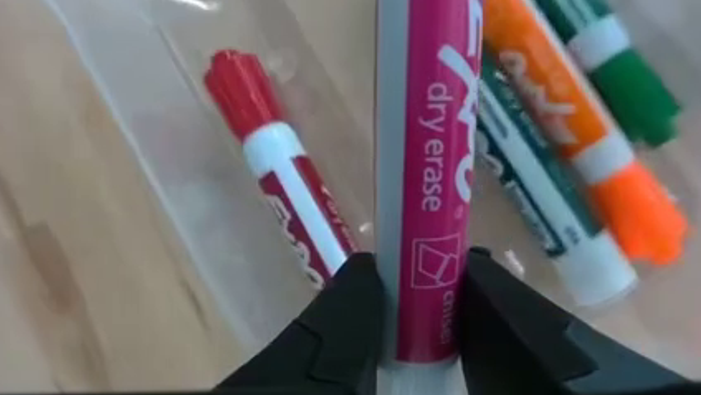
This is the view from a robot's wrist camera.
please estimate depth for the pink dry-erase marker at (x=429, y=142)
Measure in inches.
3.1 in
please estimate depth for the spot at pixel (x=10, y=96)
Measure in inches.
7.6 in
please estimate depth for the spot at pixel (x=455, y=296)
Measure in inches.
3.5 in
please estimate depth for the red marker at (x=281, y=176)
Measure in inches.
6.2 in
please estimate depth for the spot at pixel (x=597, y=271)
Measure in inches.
5.9 in
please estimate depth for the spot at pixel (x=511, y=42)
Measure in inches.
5.8 in
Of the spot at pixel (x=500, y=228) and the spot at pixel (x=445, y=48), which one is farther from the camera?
The spot at pixel (x=500, y=228)
